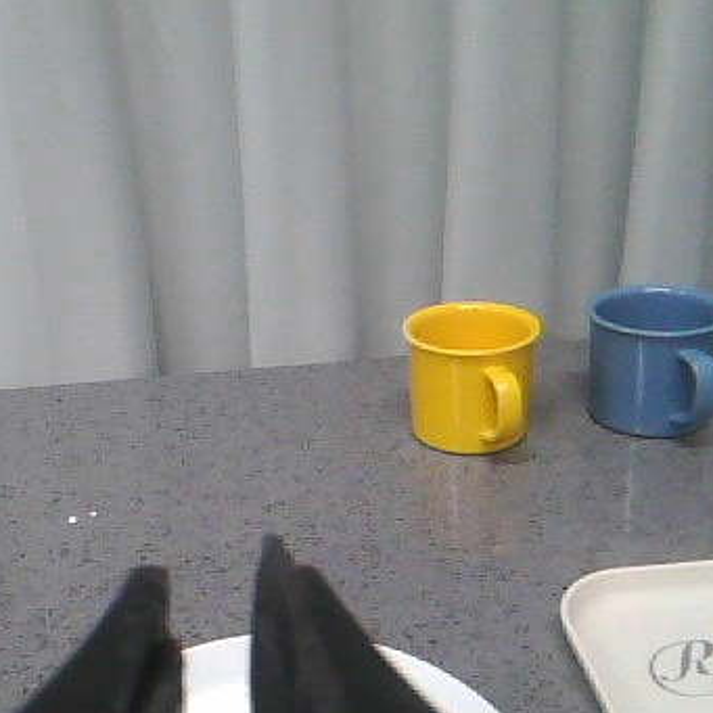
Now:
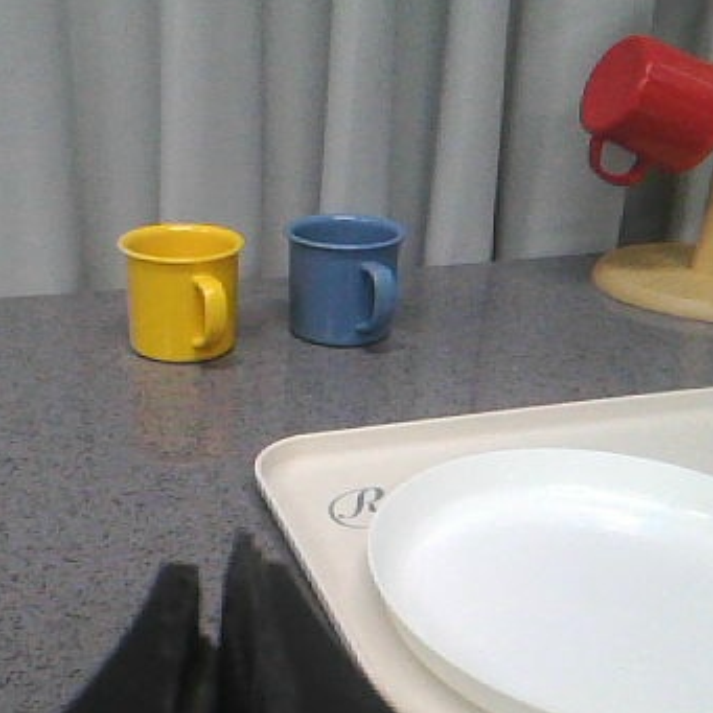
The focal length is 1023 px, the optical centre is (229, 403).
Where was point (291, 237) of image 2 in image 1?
[592, 316]
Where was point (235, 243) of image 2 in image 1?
[531, 329]
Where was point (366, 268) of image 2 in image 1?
[685, 357]
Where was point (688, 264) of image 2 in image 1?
out of view
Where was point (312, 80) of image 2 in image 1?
[617, 129]
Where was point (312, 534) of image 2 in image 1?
[630, 700]
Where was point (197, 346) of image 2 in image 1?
[487, 439]
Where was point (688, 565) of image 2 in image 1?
out of view
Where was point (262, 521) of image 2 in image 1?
[570, 675]
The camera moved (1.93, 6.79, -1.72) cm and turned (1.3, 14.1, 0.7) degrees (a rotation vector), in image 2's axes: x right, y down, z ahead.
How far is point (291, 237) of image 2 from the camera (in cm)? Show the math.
Same point in image 1: (592, 316)
Lens distortion: small
Without the rotation = (592, 316) rotated by (-1.3, -14.1, -0.7) degrees = (325, 341)
Disparity in y = 341 - 237 = 104 px
Pixels from centre = 341 - 403 = -62 px
Depth = (focal length * move down - pixels from centre * move ahead) / disparity = (1023 * 6.79 - (-62) * (-1.72)) / 104 = (6946.17 - 106.64) / 104 = 6839.53 / 104 = 65.8 cm
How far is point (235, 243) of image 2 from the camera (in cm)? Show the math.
Same point in image 1: (531, 329)
Lens distortion: small
Without the rotation = (531, 329) rotated by (-1.3, -14.1, -0.7) degrees = (270, 353)
Disparity in y = 353 - 243 = 110 px
Pixels from centre = 353 - 403 = -50 px
Depth = (focal length * move down - pixels from centre * move ahead) / disparity = (1023 * 6.79 - (-50) * (-1.72)) / 110 = (6946.17 - 86) / 110 = 6860.17 / 110 = 62.4 cm
